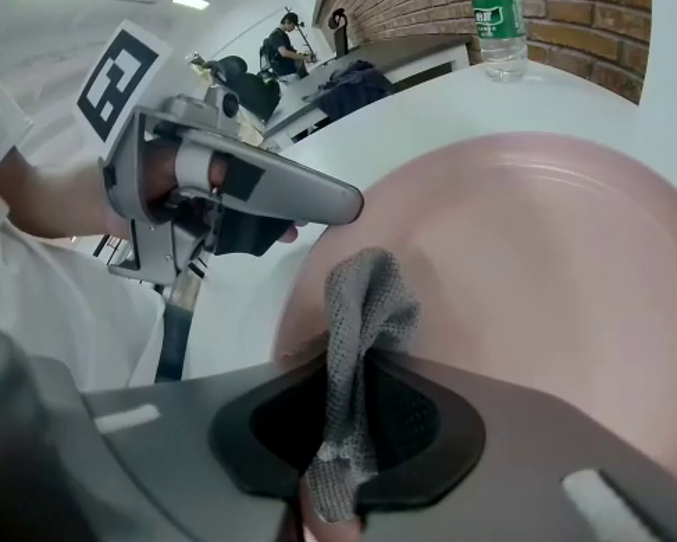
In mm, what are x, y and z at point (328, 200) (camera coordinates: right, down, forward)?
(-6, -39, 113)

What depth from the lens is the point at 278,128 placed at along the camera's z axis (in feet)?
2.01

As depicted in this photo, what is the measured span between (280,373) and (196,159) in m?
0.11

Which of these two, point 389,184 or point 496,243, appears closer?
point 496,243

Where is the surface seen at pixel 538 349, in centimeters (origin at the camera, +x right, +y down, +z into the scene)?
(9.4, 4.0, 7.4)

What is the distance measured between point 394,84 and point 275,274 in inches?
28.85

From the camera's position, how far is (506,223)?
0.11 metres

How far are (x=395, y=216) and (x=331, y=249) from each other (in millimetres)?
49

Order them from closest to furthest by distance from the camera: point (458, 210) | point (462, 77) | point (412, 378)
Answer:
point (412, 378), point (458, 210), point (462, 77)

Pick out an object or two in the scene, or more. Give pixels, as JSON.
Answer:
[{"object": "grey mesh cloth", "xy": [360, 314]}, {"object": "plate", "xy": [577, 261]}]

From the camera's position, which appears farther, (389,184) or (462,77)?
(462,77)

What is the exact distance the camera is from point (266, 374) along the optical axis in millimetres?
77

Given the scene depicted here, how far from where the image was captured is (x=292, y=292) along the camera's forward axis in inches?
4.88

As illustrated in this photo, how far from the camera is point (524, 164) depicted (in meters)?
0.10

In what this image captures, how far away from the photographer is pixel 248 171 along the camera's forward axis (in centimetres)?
9.4

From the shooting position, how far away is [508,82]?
166mm

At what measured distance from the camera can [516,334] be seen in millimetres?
84

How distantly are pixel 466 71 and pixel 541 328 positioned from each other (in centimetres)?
40.3
